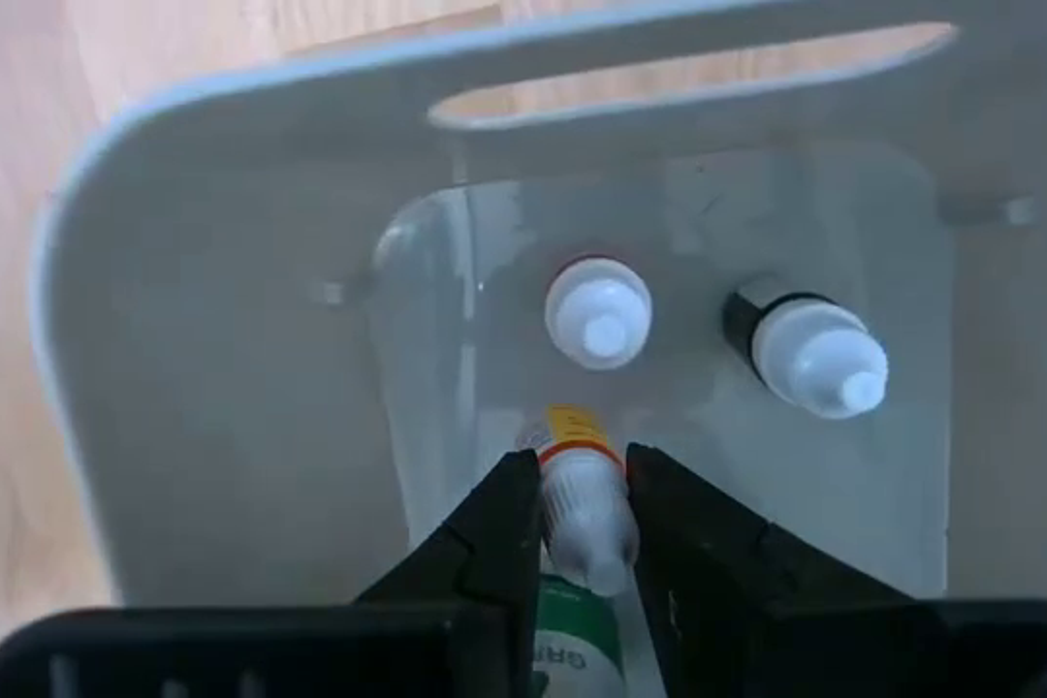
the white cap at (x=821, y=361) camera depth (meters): 0.10
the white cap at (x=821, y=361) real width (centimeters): 2
